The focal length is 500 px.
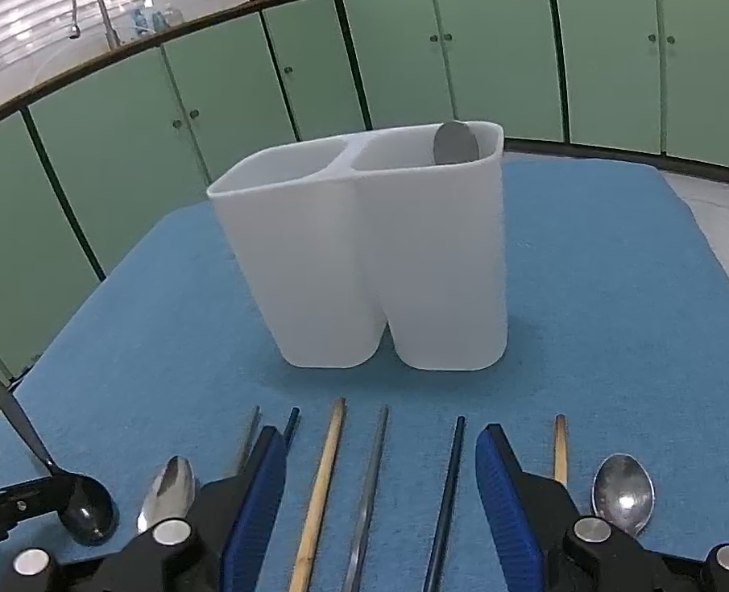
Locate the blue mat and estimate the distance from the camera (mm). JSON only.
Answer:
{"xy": [663, 325], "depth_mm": 257}

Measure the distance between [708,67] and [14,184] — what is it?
2.060 m

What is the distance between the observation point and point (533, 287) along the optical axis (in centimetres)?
31.5

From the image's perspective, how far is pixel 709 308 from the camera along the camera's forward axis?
0.845 ft

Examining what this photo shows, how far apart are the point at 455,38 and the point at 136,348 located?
170.7 centimetres

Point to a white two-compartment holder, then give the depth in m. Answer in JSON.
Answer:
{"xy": [373, 253], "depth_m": 0.238}

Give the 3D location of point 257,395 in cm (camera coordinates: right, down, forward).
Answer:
(-6.5, 6.0, 29.4)

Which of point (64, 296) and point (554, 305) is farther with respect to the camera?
point (64, 296)

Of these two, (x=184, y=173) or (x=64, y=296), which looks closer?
(x=64, y=296)

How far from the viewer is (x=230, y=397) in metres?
0.296

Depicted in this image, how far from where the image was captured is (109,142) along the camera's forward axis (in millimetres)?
1302

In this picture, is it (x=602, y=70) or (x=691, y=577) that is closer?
(x=691, y=577)

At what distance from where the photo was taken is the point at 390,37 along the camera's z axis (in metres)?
1.819

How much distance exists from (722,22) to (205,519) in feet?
5.453

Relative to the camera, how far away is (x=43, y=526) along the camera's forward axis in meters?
0.235

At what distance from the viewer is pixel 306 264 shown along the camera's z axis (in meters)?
0.252

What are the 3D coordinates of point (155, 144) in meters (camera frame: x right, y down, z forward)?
(-0.660, -0.478, 1.415)

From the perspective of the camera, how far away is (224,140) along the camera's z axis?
161.4 cm

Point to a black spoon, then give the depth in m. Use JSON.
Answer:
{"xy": [75, 498], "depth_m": 0.234}

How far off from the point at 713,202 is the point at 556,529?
158.0cm
